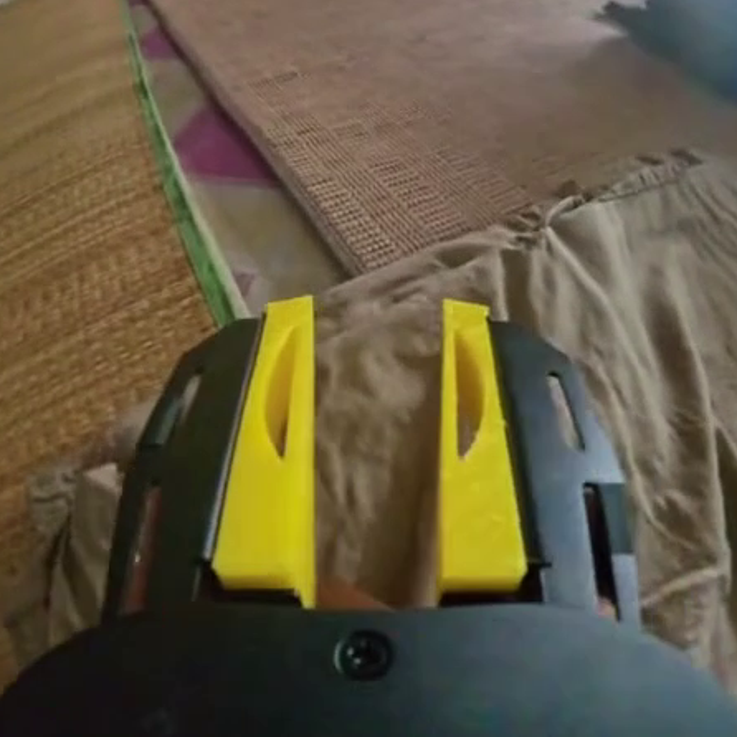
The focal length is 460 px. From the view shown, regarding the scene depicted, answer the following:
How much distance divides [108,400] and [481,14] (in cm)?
79.8

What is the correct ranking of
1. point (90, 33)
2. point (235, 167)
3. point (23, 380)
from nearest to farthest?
point (23, 380) → point (235, 167) → point (90, 33)

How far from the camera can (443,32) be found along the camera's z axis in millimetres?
579

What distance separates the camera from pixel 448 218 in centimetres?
37.2

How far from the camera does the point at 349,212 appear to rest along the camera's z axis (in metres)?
0.378

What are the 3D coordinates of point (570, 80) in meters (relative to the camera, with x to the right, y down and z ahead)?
(0.270, -0.374, 0.500)

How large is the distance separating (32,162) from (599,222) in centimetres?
60.3

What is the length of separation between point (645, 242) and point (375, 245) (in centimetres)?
22.3

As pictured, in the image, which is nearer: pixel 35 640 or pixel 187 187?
pixel 35 640

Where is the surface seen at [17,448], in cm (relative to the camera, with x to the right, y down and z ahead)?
(-23.9, 6.3, 26.7)

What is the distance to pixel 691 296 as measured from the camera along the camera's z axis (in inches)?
12.00

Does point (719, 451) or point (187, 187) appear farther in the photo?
point (187, 187)

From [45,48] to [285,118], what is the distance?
2.134 feet

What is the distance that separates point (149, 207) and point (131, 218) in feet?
0.066

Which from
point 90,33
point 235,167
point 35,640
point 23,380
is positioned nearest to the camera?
point 35,640

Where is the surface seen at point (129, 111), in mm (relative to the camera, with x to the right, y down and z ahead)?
(-299, -304, 469)

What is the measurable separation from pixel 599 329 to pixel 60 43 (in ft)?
3.317

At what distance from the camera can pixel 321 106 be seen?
18.44 inches

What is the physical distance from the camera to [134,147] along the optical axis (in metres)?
0.428

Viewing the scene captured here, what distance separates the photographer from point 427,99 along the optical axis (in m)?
0.471

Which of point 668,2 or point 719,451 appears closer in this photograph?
point 719,451

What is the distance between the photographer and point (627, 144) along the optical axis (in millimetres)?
423

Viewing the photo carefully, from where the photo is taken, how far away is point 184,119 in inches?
18.60
